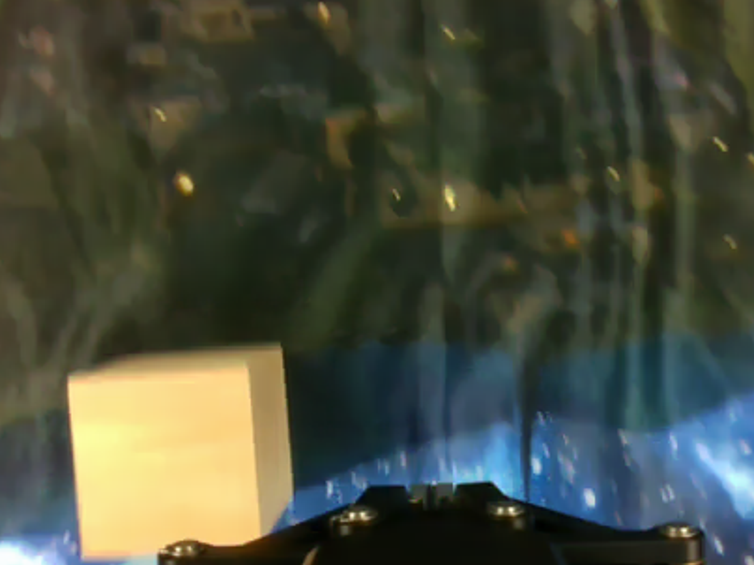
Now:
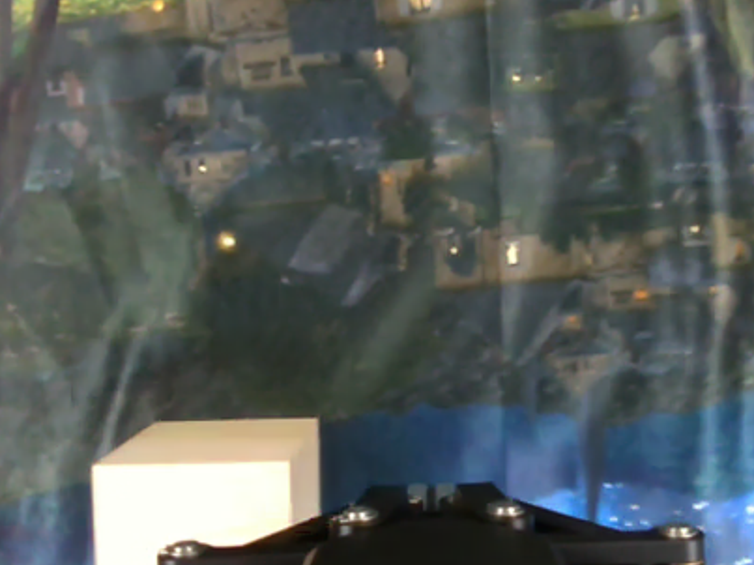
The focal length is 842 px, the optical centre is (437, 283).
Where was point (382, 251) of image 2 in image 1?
[330, 194]
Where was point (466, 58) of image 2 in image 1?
[407, 16]
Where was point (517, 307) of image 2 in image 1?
[456, 249]
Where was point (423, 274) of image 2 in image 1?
[369, 216]
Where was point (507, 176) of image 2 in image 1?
[445, 126]
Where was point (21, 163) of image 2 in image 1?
out of view
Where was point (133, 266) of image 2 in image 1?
[97, 207]
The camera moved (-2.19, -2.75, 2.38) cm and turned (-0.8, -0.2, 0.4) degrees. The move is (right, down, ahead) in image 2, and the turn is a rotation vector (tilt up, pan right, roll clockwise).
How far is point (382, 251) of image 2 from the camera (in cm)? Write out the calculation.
In image 1: (330, 194)
Lens distortion: small
Without the rotation = (330, 194) rotated by (0.8, 0.2, -0.4) degrees = (332, 183)
Parallax in y = 183 - 251 = -68 px
Pixels from centre = 183 - 283 = -100 px
Depth = (focal length * move down - pixels from centre * move ahead) / parallax = (842 * (-2.75) - (-100) * 2.38) / (-68) = (-2315.5 - (-238)) / (-68) = -2077.5 / (-68) = 30.6 cm
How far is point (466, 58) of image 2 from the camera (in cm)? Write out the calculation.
In image 1: (407, 16)
Lens distortion: small
Without the rotation = (407, 16) rotated by (0.8, 0.2, -0.4) degrees = (408, 3)
Parallax in x = 408 - 466 = -58 px
Pixels from centre = 408 - 437 = -29 px
Depth = (focal length * move right - pixels from centre * move ahead) / parallax = (842 * (-2.19) - (-29) * 2.38) / (-58) = (-1843.98 - (-69.02)) / (-58) = -1774.96 / (-58) = 30.6 cm
